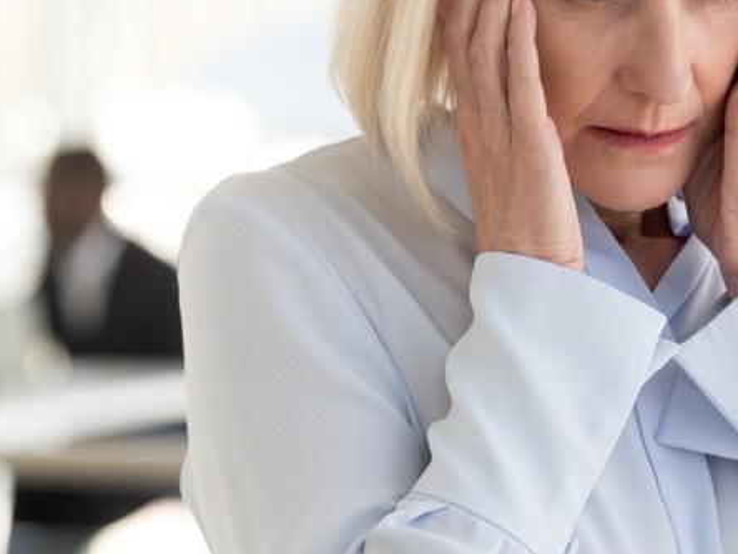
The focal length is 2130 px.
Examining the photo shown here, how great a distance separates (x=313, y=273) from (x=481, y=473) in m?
0.16

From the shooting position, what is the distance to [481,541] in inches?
45.4

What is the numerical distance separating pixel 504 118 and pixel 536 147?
0.03 m

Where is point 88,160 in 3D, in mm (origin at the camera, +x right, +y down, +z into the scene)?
(-733, -305, 5550)

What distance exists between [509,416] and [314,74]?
6.77 meters

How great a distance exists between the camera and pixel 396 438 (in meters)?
1.23

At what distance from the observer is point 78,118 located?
26.3ft

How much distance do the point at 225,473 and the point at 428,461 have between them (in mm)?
118

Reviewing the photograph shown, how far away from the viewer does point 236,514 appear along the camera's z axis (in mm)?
1230

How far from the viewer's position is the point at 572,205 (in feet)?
4.10

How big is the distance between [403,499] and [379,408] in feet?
0.20

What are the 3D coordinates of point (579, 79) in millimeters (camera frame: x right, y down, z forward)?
(123, -116, 1267)

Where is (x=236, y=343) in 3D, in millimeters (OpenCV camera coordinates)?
(-76, 38, 1233)

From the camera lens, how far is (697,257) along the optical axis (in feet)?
4.51

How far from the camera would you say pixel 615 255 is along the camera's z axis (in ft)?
4.42

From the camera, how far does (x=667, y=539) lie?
4.16 ft

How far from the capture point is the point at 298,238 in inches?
49.4

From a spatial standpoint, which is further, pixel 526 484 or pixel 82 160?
pixel 82 160

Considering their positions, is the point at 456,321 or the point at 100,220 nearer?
the point at 456,321

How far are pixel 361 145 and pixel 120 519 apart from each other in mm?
3998

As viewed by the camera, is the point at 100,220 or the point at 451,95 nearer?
the point at 451,95
